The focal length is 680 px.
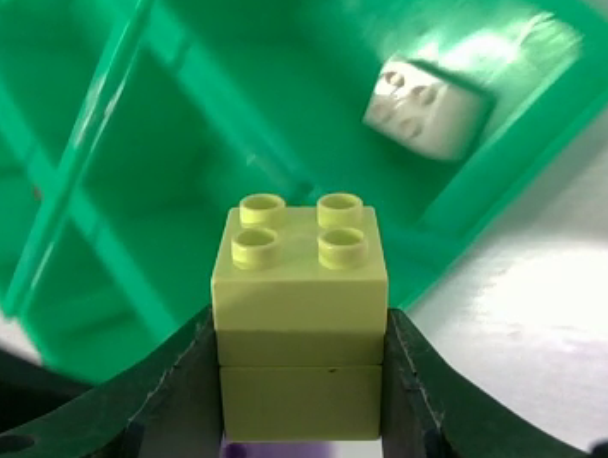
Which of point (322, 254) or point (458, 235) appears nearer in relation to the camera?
point (322, 254)

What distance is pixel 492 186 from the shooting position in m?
0.266

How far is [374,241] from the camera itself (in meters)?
0.134

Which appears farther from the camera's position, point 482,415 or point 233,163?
point 233,163

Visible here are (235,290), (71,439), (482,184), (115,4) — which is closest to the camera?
(71,439)

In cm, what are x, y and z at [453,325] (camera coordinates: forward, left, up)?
(33.5, -7.5, -4.8)

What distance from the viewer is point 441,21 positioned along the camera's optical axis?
0.305m

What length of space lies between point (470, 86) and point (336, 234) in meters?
0.195

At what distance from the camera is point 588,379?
0.297 meters

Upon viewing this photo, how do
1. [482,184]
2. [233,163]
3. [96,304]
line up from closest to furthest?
[482,184] < [233,163] < [96,304]

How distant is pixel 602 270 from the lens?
28.3cm

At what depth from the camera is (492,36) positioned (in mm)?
291

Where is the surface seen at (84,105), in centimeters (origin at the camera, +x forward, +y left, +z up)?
(34.6, 11.1, 6.3)

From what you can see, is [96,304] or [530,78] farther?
[96,304]

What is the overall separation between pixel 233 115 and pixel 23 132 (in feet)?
0.544

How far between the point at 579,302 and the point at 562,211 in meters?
0.041

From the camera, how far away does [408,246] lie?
11.10 inches

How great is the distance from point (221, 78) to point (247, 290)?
188 mm

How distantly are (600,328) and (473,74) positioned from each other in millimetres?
125

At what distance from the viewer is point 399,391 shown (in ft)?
0.329

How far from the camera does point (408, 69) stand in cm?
29.8

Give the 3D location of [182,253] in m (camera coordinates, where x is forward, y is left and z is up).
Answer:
(0.381, 0.068, -0.014)

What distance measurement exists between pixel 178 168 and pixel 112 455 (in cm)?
35.3
